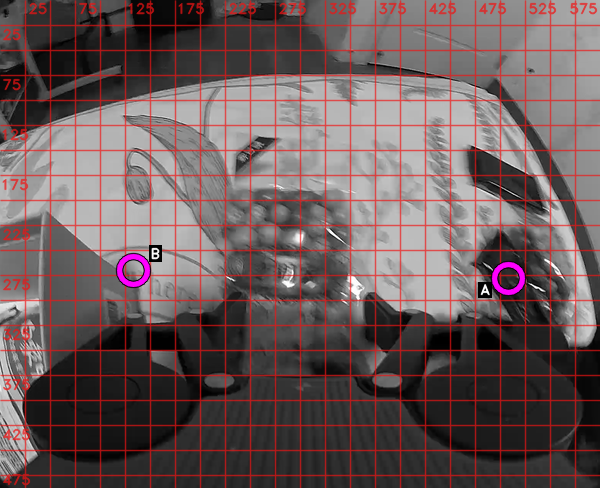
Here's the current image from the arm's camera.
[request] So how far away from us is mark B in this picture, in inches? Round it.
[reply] 7 inches.
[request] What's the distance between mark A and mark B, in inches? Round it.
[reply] 13 inches.
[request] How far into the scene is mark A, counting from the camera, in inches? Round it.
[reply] 9 inches.
